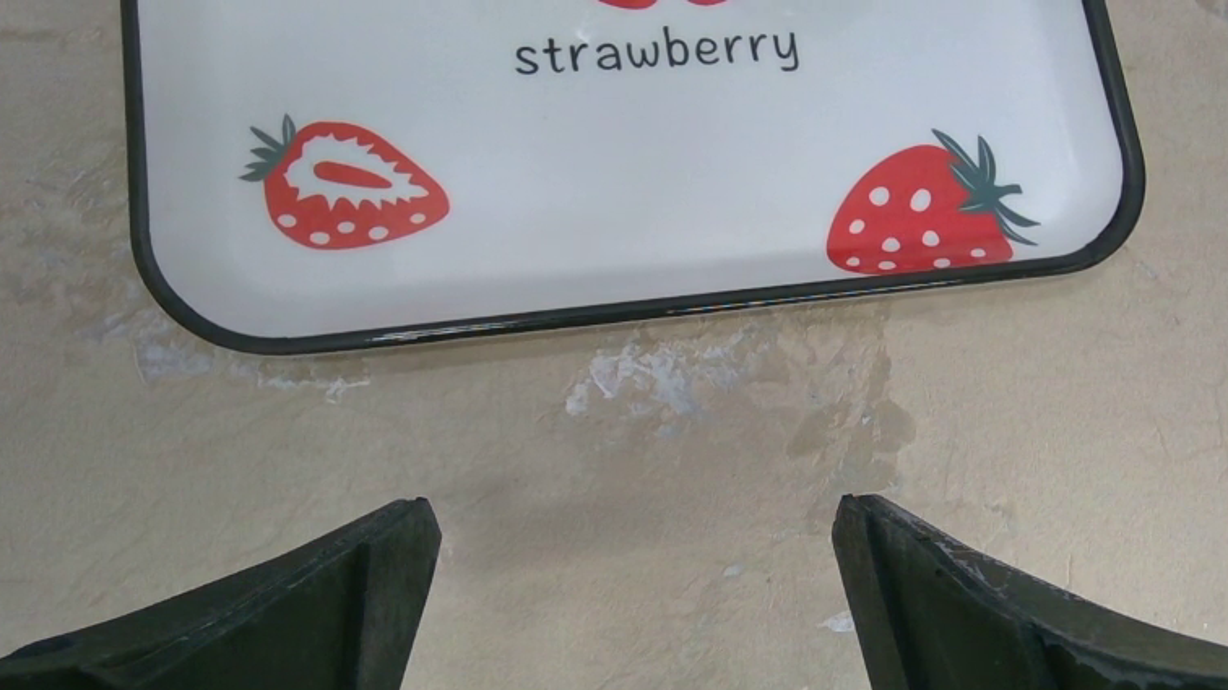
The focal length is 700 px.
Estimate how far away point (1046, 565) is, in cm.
25.6
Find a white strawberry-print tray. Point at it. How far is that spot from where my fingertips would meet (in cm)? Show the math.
Where the fingertips would meet: at (638, 514), depth ≈ 14.8 cm
White strawberry-print tray: at (437, 169), depth ≈ 24.3 cm
Ahead = object depth - fingertip depth = 24.3 - 14.8 = 9.5 cm
Right of the fingertips ≈ -7.5 cm
Down from the fingertips ≈ -10.4 cm
Straight-line distance = √(ahead² + right² + down²) = √(9.5² + (-7.5)² + (-10.4)²) = 16.0 cm
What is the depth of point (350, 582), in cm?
11.1
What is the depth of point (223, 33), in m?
0.24
